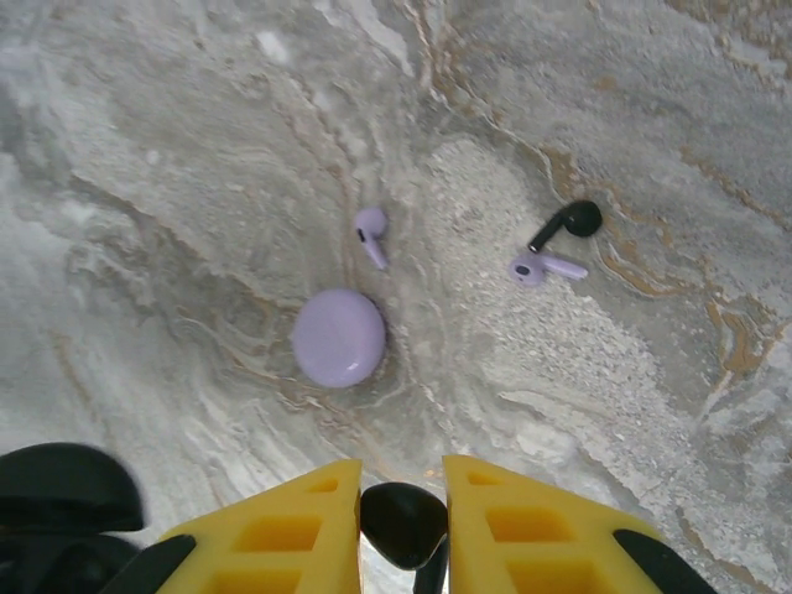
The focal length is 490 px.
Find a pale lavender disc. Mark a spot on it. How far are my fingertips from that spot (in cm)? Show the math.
Where the fingertips would meet: pixel (403, 480), depth ~ 9.4 cm
Pale lavender disc: pixel (339, 327), depth ~ 23.4 cm
Ahead = object depth - fingertip depth = 23.4 - 9.4 = 14.0 cm
Right of the fingertips ~ -2.9 cm
Down from the fingertips ~ -2.1 cm
Distance = sqrt(ahead**2 + right**2 + down**2) = sqrt(14.0**2 + (-2.9)**2 + (-2.1)**2) = 14.5 cm
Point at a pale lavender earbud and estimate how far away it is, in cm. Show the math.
Location: (369, 222)
Opposite edges: (371, 207), (371, 259)
Apparent size = 259 - 207 = 52 px
True size ~ 2.7 cm
Depth = focal length * true size / apparent size = 490 * 2.7 / 52 = 25.4 cm
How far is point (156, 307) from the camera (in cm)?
31.5
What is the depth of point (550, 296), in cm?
21.5
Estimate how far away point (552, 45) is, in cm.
22.5
